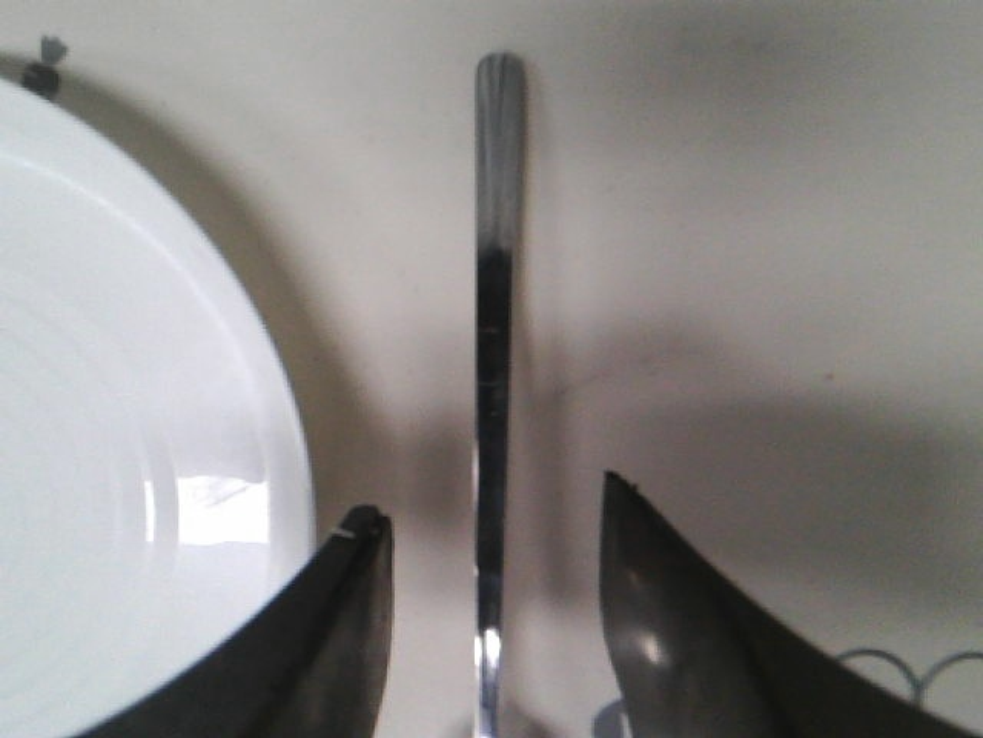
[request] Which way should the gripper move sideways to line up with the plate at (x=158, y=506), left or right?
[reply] left
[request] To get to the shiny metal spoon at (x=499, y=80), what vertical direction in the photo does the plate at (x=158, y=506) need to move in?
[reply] up
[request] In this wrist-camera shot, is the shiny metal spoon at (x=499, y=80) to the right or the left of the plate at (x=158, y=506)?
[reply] right
